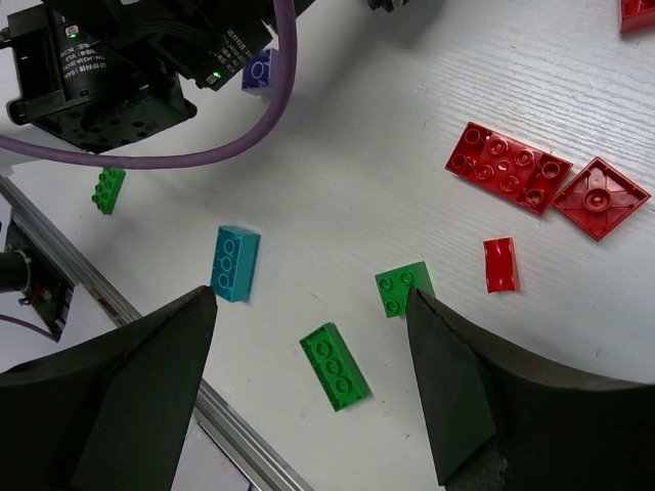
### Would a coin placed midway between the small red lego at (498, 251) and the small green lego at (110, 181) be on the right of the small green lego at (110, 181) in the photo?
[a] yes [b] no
[a]

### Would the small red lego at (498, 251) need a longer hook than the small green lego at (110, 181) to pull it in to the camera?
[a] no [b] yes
[a]

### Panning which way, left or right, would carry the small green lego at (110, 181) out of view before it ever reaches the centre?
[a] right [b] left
[a]

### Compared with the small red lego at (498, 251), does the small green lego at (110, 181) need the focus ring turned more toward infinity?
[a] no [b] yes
[b]

